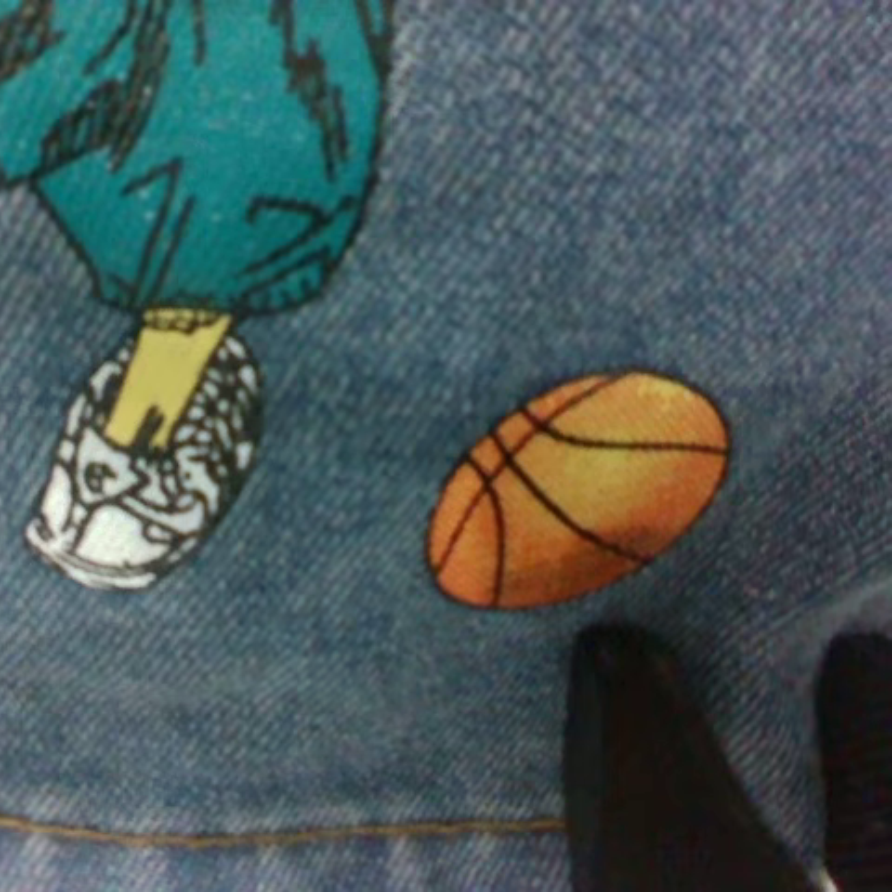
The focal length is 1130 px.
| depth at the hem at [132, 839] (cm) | 12 |
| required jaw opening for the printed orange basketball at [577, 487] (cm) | 3 |
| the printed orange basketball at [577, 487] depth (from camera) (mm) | 102 |
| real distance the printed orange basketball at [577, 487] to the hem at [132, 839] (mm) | 60 |
